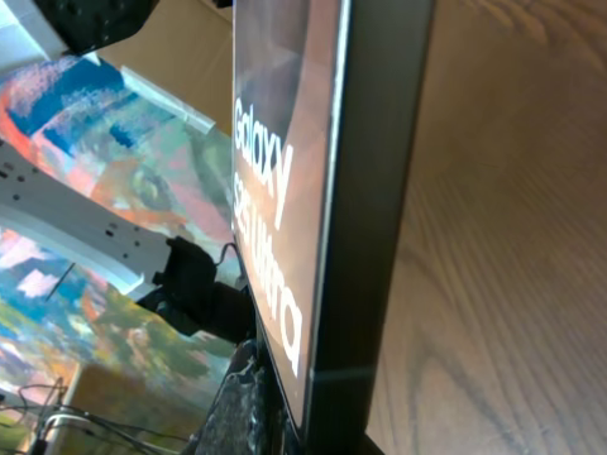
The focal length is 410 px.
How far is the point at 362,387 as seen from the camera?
0.052 metres

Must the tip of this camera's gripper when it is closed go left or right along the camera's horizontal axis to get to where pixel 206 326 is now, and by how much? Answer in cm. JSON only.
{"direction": "left", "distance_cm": 10.2}

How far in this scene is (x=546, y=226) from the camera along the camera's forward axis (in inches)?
11.66

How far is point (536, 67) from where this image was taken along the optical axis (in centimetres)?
37.5

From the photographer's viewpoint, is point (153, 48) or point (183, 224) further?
point (183, 224)

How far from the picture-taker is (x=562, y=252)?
0.280 m

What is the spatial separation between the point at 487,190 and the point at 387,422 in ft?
0.665

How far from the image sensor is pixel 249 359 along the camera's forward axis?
0.087m

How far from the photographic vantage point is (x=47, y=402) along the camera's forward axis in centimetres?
149.4

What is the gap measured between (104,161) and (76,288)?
0.514 m

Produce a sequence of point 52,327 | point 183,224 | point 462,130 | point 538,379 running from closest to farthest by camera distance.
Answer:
point 538,379 < point 462,130 < point 183,224 < point 52,327

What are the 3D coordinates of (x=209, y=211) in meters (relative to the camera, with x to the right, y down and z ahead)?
(-0.261, -0.044, 1.112)

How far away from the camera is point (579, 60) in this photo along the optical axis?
342mm

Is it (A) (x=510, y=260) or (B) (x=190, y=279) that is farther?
(B) (x=190, y=279)

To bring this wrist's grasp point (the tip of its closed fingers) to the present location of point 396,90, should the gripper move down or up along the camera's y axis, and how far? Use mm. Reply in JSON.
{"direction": "up", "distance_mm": 49}

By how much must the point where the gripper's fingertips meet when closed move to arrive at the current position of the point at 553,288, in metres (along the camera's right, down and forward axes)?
(0.165, 0.004, 0.178)

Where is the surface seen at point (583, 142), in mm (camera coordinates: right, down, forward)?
(195, -60, 305)

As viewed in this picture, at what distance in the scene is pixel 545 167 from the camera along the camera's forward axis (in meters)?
0.320

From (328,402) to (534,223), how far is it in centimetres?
30.0

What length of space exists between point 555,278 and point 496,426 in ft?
0.326

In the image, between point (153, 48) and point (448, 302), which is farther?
point (153, 48)

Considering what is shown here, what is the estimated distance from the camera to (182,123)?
0.957m

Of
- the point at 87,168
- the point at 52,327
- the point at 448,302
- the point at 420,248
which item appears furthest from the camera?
the point at 52,327

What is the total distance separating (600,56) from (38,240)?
0.492 meters

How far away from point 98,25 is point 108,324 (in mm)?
1366

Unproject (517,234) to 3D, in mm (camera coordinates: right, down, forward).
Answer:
(153, 5, 311)

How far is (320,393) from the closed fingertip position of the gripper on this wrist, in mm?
46
